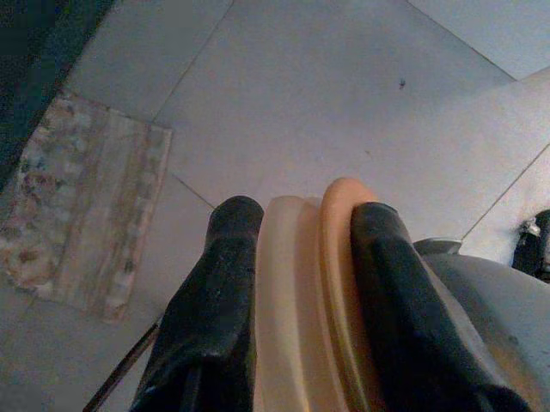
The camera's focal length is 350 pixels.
please estimate depth for the surface at (80, 70)
[A] 104.1 cm
[B] 45.1 cm
[C] 29.7 cm
[D] 68.5 cm
[D]
What's the camera depth reading for the surface at (35, 278)?
[A] 34.7 cm
[B] 72.7 cm
[B]
What distance separates the surface at (137, 127) from the camera?
[A] 137.3 cm
[B] 277.7 cm
[C] 561.6 cm
[D] 67.9 cm
[D]
Could you estimate how far the surface at (164, 74) is from the camera?
[A] 106.9 cm
[B] 66.6 cm
[C] 275.3 cm
[D] 171.5 cm
[B]
What distance is there between the surface at (520, 34) and the surface at (35, 278)?
[A] 96.2 cm
[B] 459.3 cm
[C] 210.2 cm
[A]
From where this photo was taken, how far away is the surface at (280, 225)?
[A] 5.8 cm
[B] 8.7 cm
[B]
How far away does the surface at (520, 34) sit from the point where this was shot?
[A] 47.4 cm
[B] 22.2 cm
[A]
Are the camera and the surface at (223, 51) separated by more than 100 cm?
[A] No
[B] Yes
[A]
